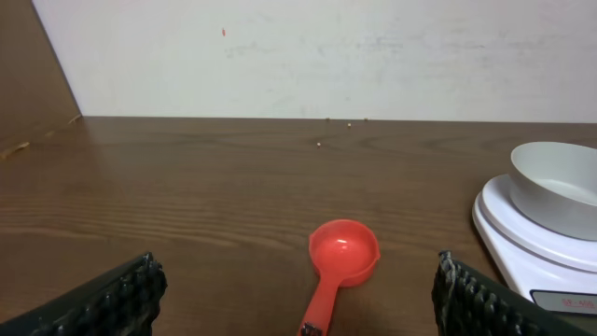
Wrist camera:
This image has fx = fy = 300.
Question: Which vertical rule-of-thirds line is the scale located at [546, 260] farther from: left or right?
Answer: left

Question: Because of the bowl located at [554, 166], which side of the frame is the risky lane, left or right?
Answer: right

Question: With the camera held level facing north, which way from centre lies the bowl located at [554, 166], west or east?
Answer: east

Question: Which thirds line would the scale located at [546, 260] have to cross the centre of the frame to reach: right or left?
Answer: left

